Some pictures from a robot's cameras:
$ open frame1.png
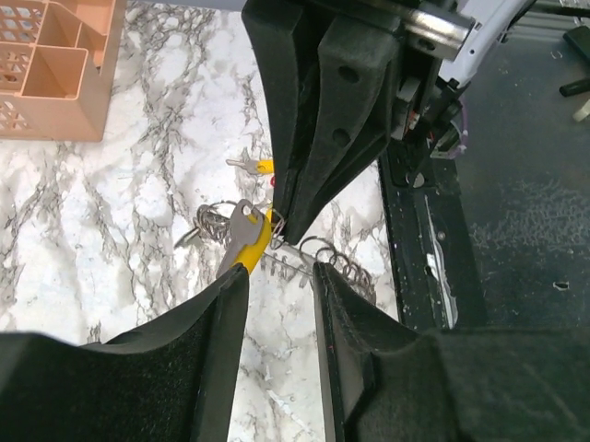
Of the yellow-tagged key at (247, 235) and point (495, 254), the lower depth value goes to the yellow-tagged key at (247, 235).
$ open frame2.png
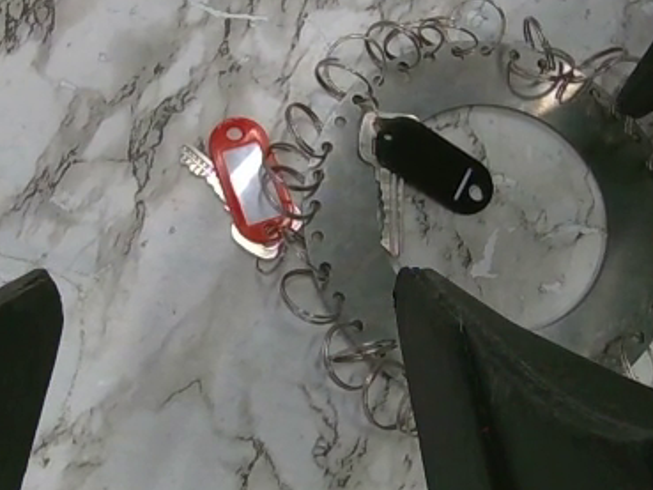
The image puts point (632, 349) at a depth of 25.7 cm.
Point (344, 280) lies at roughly 24.9 cm from the camera.
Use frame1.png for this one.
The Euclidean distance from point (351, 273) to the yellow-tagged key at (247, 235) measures 32.1 cm.
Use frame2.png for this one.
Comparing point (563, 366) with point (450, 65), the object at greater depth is point (450, 65).
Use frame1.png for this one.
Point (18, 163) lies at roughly 48.5 cm from the camera.
